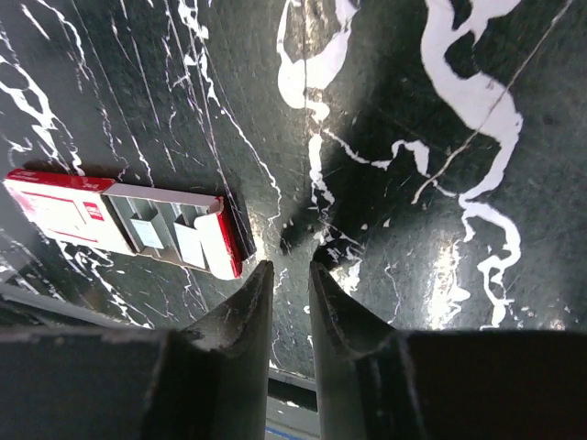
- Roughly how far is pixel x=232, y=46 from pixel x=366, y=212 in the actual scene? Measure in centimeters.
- ~6.6 centimeters.
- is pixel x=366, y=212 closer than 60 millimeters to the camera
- No.
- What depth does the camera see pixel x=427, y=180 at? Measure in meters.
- ~0.107 meters.
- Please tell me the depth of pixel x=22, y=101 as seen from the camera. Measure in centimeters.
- ~15.2 centimeters.
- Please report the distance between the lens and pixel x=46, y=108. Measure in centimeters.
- ~14.9 centimeters.
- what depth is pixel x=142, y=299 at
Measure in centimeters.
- ~23.5 centimeters.
